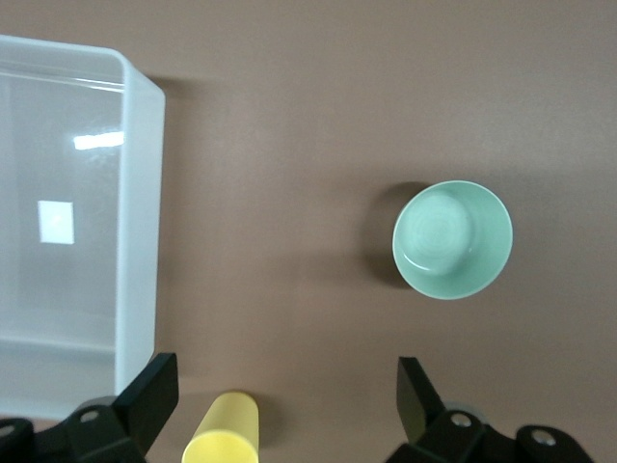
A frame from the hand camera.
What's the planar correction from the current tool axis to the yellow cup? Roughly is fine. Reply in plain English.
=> 8 centimetres to the left and 17 centimetres down to line up with the yellow cup.
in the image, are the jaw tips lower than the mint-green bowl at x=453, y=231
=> Yes.
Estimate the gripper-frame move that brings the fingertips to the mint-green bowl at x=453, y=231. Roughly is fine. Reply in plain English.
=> Estimate: 17 centimetres to the right, 5 centimetres up and 25 centimetres forward.
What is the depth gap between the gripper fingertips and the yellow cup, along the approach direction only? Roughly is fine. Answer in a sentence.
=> That'd be 22 centimetres.
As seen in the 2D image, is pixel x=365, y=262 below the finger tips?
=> No.
